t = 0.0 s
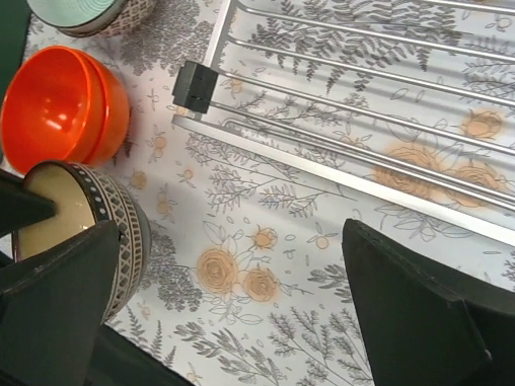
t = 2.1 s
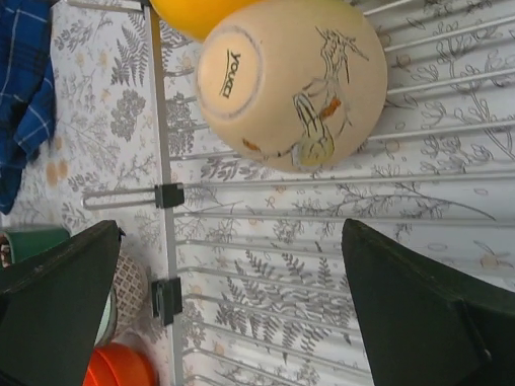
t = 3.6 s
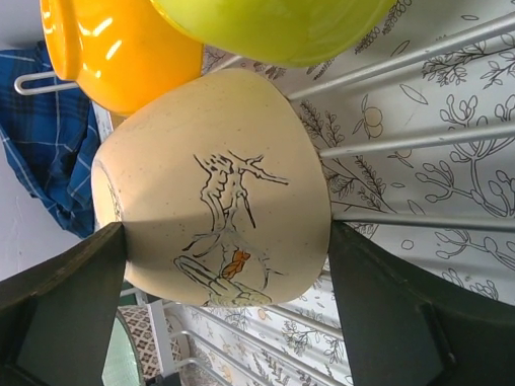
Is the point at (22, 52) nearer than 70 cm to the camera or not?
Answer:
Yes.
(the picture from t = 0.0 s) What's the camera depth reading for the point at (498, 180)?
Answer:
~25.8 cm.
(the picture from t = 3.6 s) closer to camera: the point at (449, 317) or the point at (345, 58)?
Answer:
The point at (449, 317).
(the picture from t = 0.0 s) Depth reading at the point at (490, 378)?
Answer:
~6.7 cm.
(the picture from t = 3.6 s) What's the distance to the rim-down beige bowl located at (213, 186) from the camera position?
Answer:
~12.8 cm.
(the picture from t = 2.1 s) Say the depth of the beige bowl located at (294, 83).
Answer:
~19.7 cm.
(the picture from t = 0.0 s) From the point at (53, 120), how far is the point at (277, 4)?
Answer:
~23.5 cm.
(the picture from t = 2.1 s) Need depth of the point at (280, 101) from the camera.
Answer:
~20.0 cm.
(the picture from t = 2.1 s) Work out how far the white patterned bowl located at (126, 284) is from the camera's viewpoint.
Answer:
~39.9 cm.
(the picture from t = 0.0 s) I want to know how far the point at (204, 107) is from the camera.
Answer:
~27.1 cm.
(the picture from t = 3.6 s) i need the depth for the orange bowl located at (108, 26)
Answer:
~17.3 cm.
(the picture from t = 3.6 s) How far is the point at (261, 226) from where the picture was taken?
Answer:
~13.1 cm.
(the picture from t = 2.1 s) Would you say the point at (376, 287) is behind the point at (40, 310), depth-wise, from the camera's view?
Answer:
Yes.
